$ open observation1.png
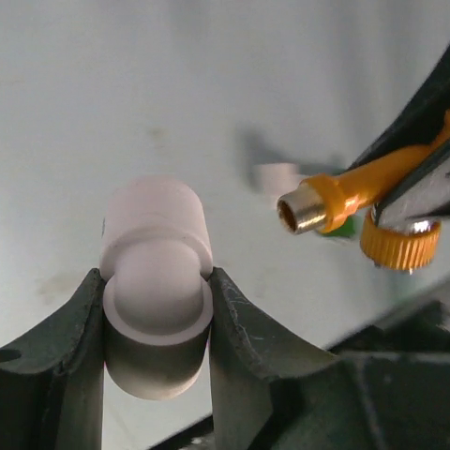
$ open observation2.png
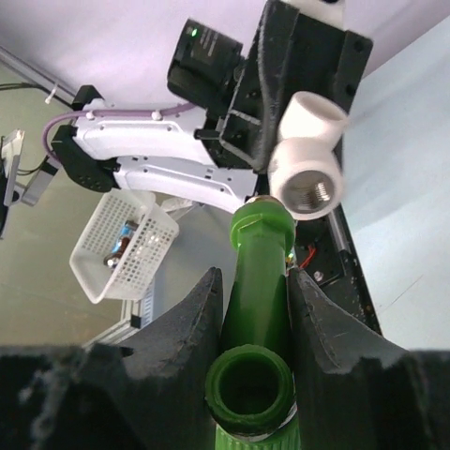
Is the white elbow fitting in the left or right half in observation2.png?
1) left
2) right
2
